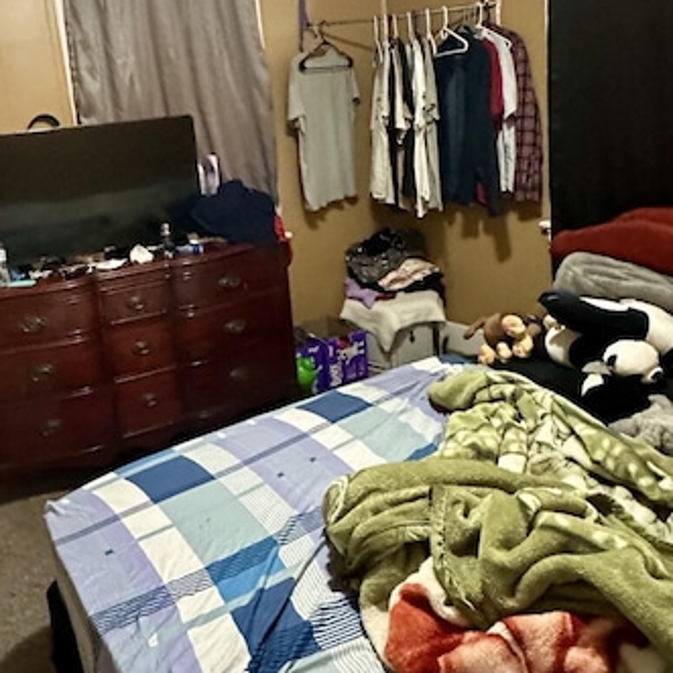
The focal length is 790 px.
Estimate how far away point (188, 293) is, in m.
2.831
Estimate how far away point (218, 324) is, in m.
2.901
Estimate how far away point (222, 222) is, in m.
2.980
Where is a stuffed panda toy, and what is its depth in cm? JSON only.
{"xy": [617, 348], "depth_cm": 201.3}
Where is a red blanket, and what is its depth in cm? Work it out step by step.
Pixel: (503, 649)
Endpoints: (387, 639), (615, 659)
Apparent span = sqrt((615 - 387)^2 + (659 - 639)^2) = 229 px
Real span ≈ 36.7 cm
Depth = focal length * real span / apparent span = 790 * 36.7 / 229 = 126.6 cm
